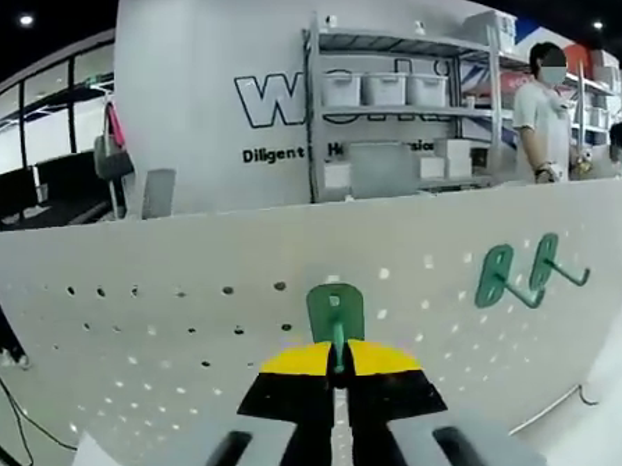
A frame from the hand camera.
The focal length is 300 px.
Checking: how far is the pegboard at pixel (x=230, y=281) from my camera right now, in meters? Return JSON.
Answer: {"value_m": 0.137}
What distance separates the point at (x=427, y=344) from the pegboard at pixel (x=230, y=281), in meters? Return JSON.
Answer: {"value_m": 0.126}
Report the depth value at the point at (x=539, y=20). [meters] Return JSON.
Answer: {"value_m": 2.119}
